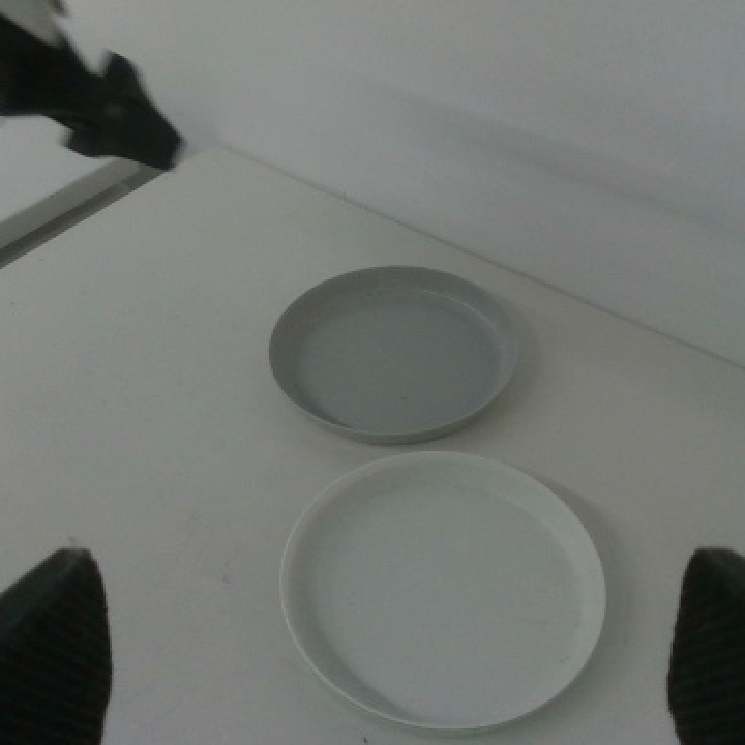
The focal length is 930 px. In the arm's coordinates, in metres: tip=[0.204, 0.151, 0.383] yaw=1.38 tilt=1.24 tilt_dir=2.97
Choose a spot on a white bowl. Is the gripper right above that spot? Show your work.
White bowl: at (443, 590)
Where the gripper would land: below the picture
Gap right in the picture ≈ 0.034 m
Gap up in the picture ≈ 0.279 m
Picture right, in the arm's axes = (cos(yaw), sin(yaw)) = (cos(1.38), sin(1.38)) = (0.190, 0.982)
Picture up, in the arm's axes = (-sin(yaw), cos(yaw)) = (-0.982, 0.190)
Move = gap right × picture right + gap up × picture up = 0.034 × (0.190, 0.982) + 0.279 × (-0.982, 0.190) = (-0.268, 0.086) m
Goal = tip + move = (0.204, 0.151) + (-0.268, 0.086) = (-0.064, 0.237) m
Length of the move = √((-0.268)² + 0.086²) = 0.281 m
Lined up (within 0.02 m)? 0.281 ≥ 0.02, so no
